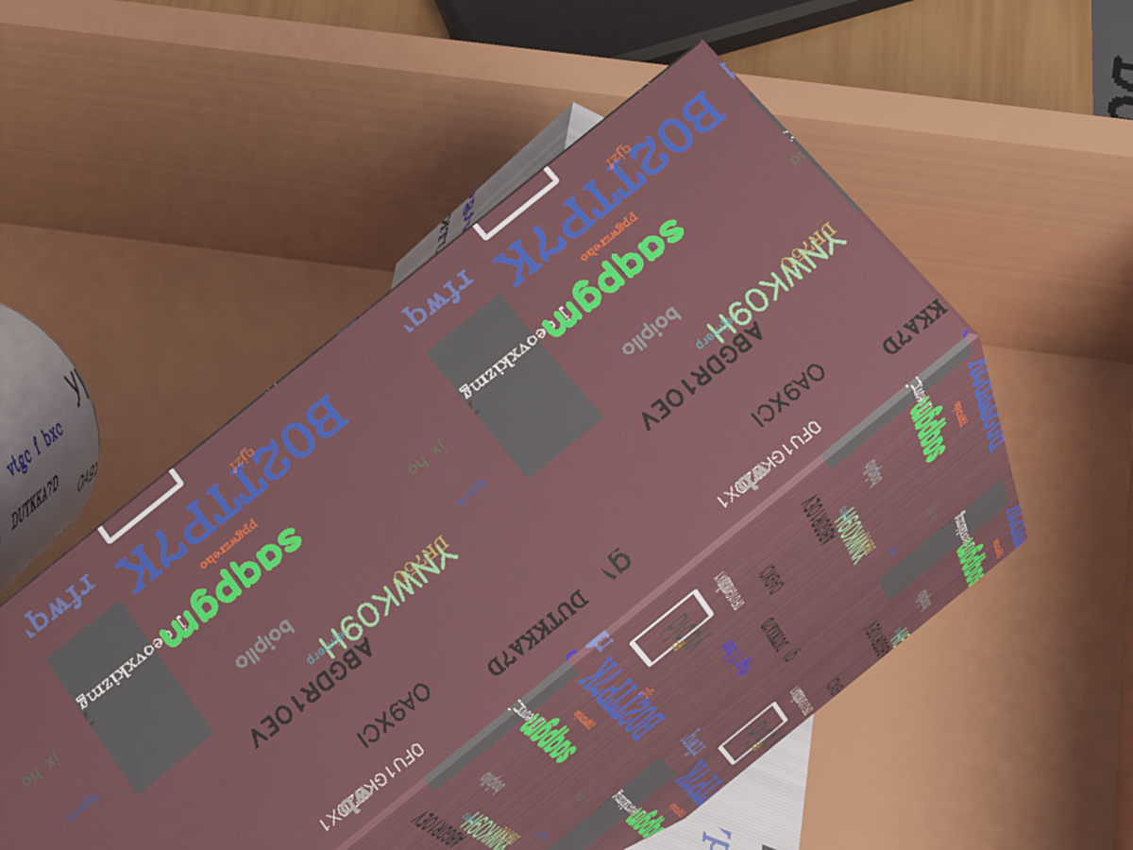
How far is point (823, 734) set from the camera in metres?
0.52

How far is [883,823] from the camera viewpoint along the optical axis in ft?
1.67

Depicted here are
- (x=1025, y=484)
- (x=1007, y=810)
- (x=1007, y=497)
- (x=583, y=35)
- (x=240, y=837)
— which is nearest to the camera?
(x=240, y=837)

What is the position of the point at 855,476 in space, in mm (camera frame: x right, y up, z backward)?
(40, -7, -358)

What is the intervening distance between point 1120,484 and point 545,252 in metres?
0.22

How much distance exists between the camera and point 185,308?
57.2cm

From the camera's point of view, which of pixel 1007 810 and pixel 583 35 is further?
pixel 583 35

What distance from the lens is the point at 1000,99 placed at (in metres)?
0.60

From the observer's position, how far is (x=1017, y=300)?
1.806 ft

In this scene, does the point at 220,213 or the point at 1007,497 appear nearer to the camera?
the point at 1007,497

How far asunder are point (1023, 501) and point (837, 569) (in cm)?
17.3

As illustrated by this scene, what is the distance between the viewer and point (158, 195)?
1.853 ft

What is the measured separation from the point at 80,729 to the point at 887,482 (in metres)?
0.12

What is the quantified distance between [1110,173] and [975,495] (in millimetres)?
133

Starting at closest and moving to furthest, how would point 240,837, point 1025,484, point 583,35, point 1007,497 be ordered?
1. point 240,837
2. point 1007,497
3. point 1025,484
4. point 583,35

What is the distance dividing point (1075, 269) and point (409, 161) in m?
0.14

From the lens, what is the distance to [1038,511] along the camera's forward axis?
1.790 ft

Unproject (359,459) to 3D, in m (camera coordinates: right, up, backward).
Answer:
(-0.029, -0.005, -0.361)

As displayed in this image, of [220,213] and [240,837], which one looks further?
[220,213]

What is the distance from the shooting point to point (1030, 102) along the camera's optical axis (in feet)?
1.98

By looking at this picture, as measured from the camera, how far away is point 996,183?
51.7 cm

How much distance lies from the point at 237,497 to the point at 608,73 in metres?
0.18

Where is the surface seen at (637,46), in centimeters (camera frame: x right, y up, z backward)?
(1.6, 8.7, -60.0)
